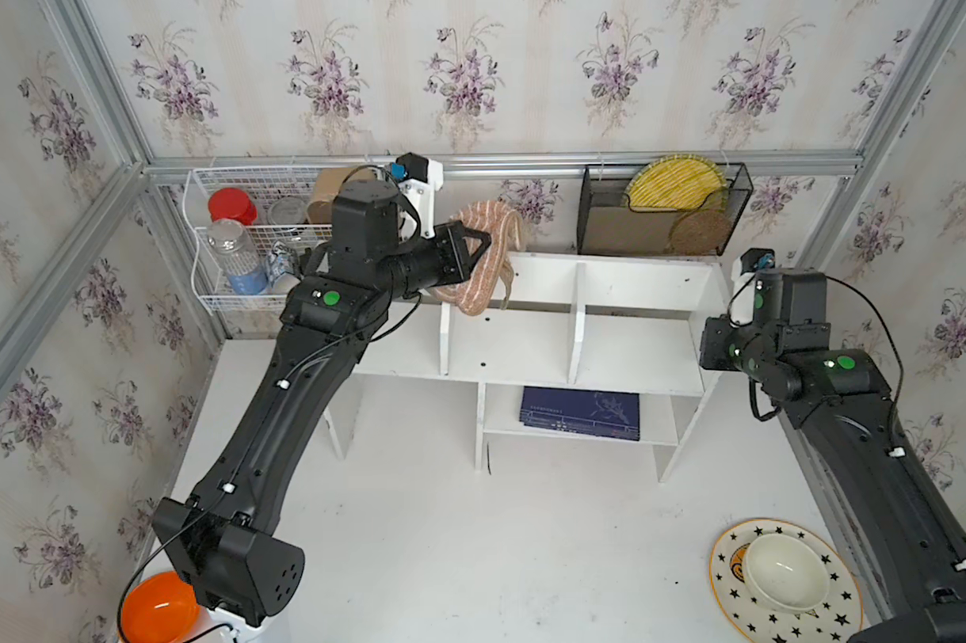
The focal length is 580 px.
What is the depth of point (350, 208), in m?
0.532
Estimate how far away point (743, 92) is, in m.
0.913
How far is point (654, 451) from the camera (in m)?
1.050
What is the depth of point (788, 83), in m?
0.901
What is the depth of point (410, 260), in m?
0.618
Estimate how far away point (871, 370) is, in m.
0.531
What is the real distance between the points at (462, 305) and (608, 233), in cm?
39.6
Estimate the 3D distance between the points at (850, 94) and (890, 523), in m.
0.770
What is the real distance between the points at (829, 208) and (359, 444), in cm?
95.2
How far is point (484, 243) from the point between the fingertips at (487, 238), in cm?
1.6
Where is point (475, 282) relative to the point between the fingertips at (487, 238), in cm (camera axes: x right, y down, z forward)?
-1.5, 5.8, -2.0
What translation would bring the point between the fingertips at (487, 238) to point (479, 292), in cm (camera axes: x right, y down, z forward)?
-1.1, 7.0, -1.7
